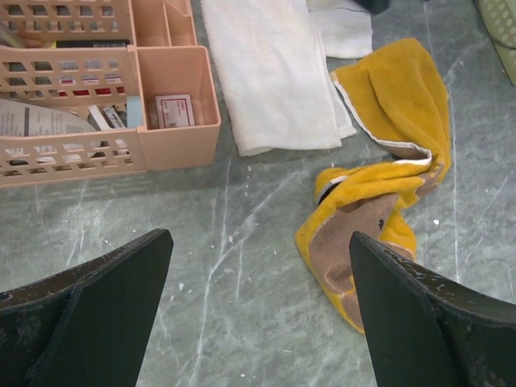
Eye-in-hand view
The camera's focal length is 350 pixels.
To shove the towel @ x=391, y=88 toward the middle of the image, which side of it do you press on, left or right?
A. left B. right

B

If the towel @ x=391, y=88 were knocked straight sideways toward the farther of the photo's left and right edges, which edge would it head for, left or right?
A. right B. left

B

